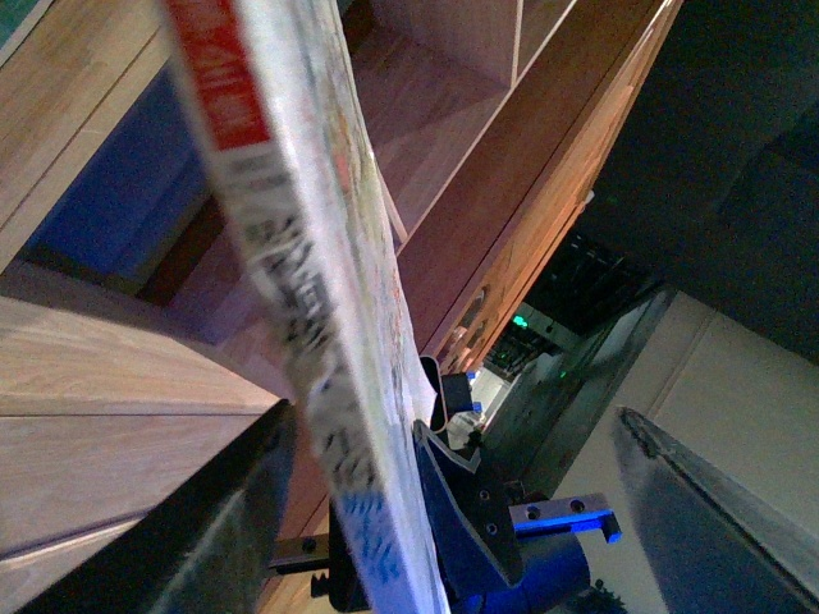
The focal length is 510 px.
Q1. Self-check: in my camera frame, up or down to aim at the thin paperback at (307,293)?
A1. up

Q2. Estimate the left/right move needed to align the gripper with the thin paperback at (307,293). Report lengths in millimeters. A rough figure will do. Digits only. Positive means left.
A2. 23

